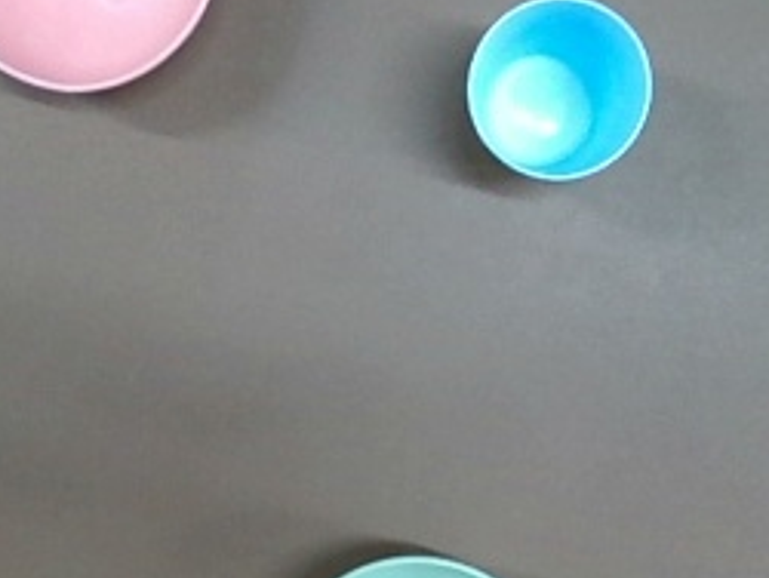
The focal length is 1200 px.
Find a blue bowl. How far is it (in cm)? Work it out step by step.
Location: (558, 81)
Edges: (494, 152), (624, 22)
Apparent size = √((624 − 494)² + (152 − 22)²) = 184 px
Real size ≈ 8.6 cm
Distance from the camera = focal length × real size / apparent size = 1200 × 8.6 / 184 = 56.1 cm
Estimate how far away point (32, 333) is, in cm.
61.0
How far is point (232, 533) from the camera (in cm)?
61.7
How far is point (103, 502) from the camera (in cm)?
61.9
